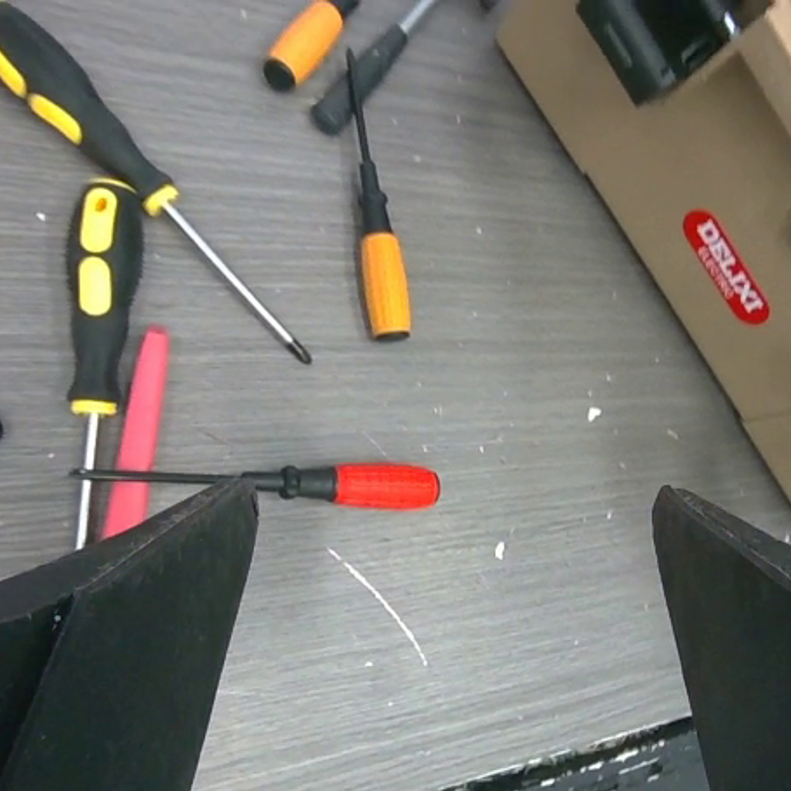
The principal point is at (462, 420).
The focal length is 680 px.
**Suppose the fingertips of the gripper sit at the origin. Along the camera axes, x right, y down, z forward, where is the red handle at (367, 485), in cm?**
(-4.3, 1.4, 17.4)

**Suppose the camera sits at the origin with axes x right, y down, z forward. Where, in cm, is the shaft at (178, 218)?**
(-13.2, -9.4, 31.5)

